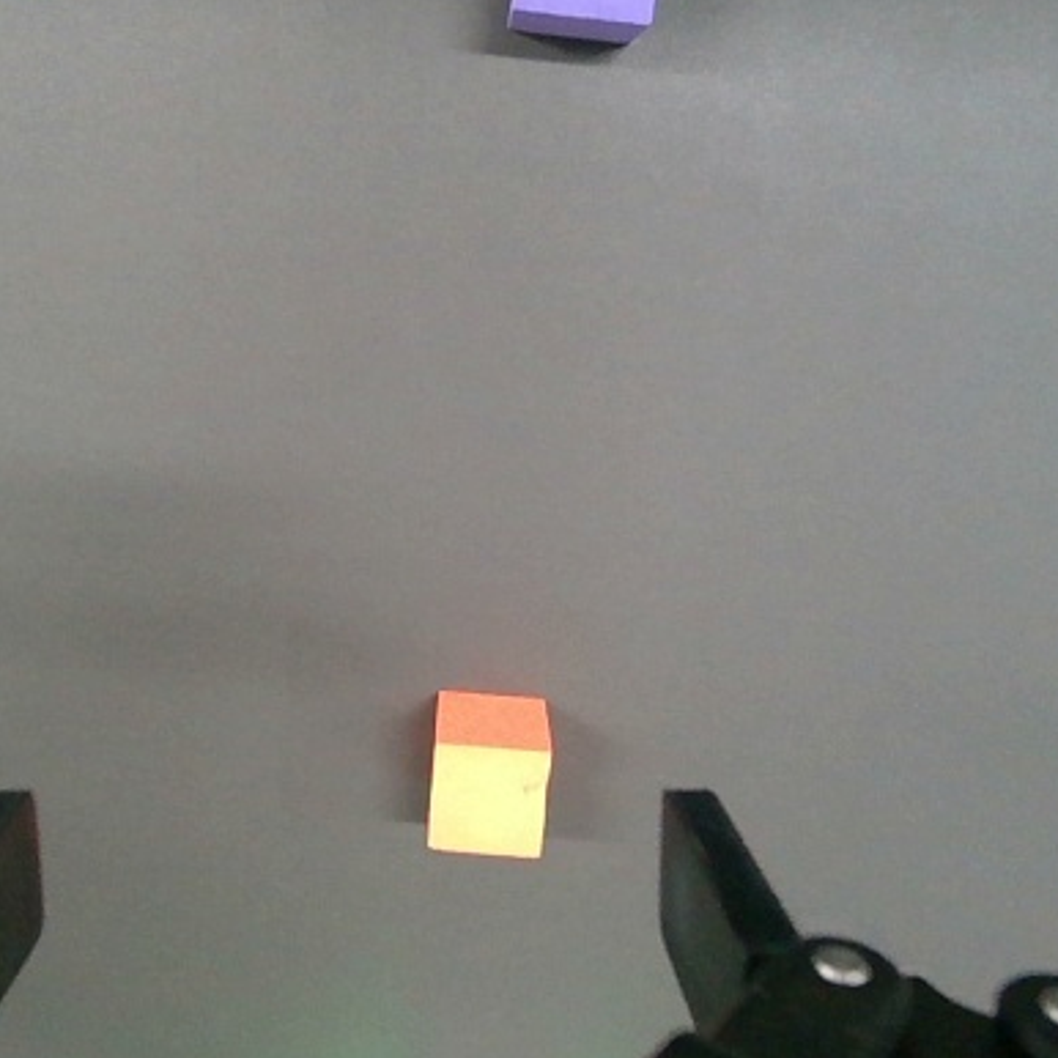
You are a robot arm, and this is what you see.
Operator: Figure out the length of the orange block seen at x=491, y=738.
[A] 17.3cm
[B] 8.4cm
Robot: B
Operator: Does the orange block seen at x=491, y=738 measure less than 10cm from side to side?
[A] No
[B] Yes
Robot: B
Operator: What depth would a depth sensor at the camera report for the orange block seen at x=491, y=738?
[A] 29.6cm
[B] 15.7cm
[C] 55.7cm
Robot: C
